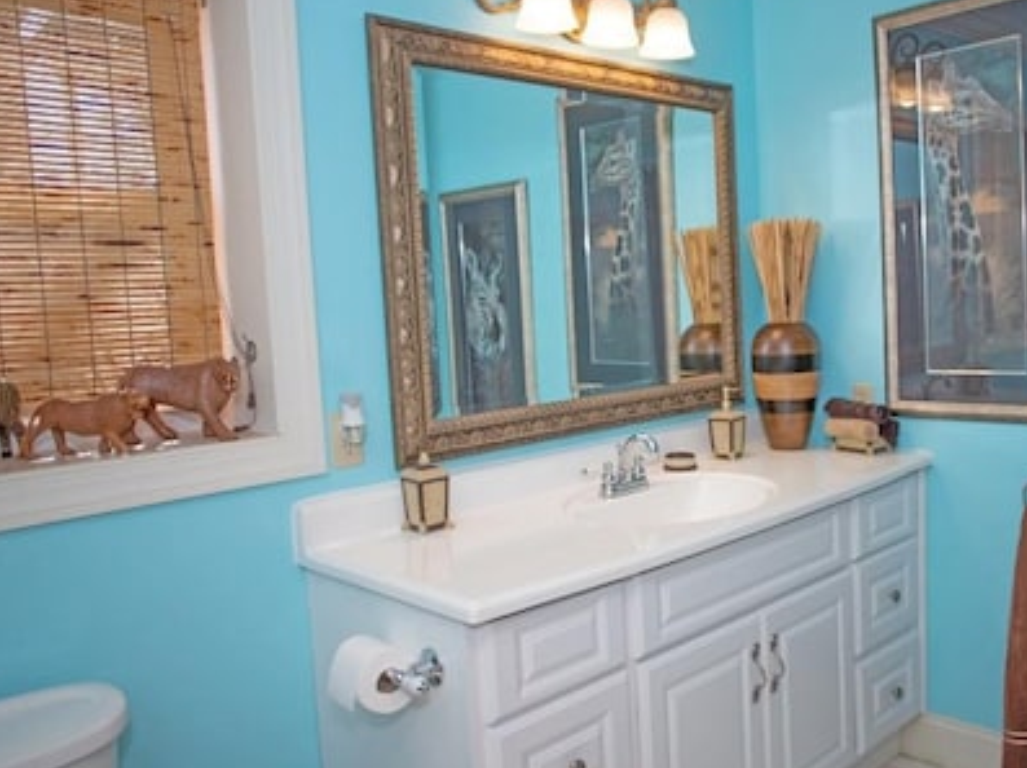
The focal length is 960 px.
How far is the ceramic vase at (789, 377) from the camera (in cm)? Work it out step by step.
Edges: (785, 321), (785, 450)
Physical size ≈ 35.5 cm
Size in the image = 450 - 321 = 129 px
Distance from the camera = focal length · physical size / size in the image = 960 · 35.5 / 129 = 264.2 cm
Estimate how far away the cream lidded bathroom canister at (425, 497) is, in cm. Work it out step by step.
Edges: (424, 451), (425, 533)
Physical size ≈ 16.4 cm
Size in the image = √((425 - 424)² + (533 - 451)²) = 82 px
Distance from the camera = focal length · physical size / size in the image = 960 · 16.4 / 82 = 192.0 cm
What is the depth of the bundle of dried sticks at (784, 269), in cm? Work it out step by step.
Edges: (784, 217), (784, 322)
Physical size ≈ 28.7 cm
Size in the image = 322 - 217 = 105 px
Distance from the camera = focal length · physical size / size in the image = 960 · 28.7 / 105 = 262.4 cm
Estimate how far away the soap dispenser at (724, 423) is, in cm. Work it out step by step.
Edges: (727, 386), (727, 460)
Physical size ≈ 20.0 cm
Size in the image = 460 - 386 = 74 px
Distance from the camera = focal length · physical size / size in the image = 960 · 20.0 / 74 = 259.5 cm
